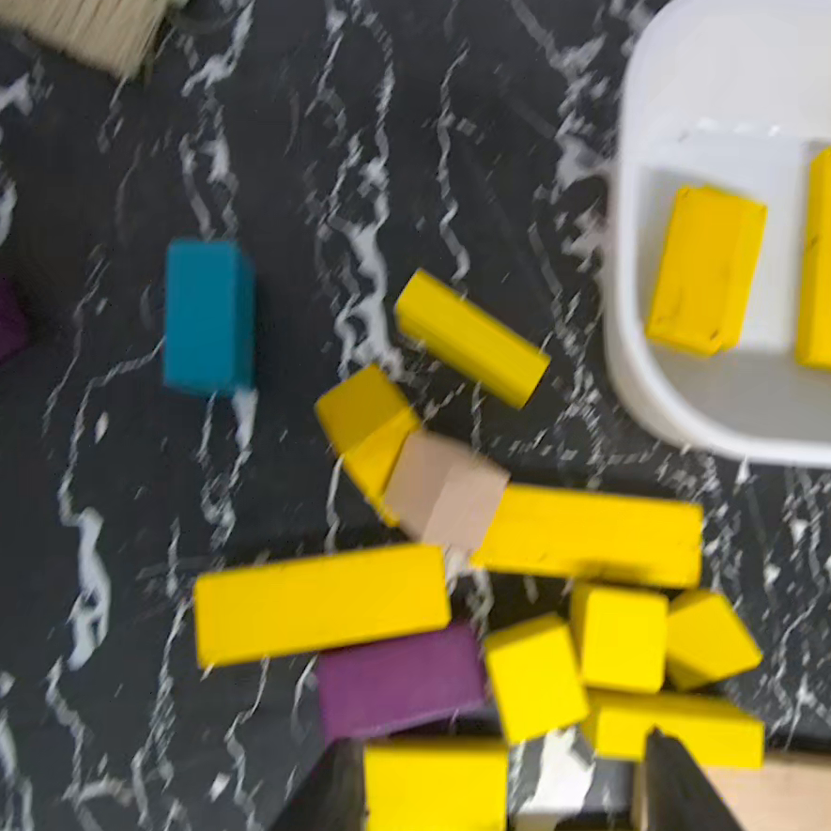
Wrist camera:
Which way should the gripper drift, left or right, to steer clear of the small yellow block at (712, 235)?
left
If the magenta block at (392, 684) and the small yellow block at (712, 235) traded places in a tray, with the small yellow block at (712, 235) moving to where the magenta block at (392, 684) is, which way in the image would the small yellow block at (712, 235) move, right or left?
left
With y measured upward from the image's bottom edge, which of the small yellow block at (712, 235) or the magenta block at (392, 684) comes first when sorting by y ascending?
the magenta block
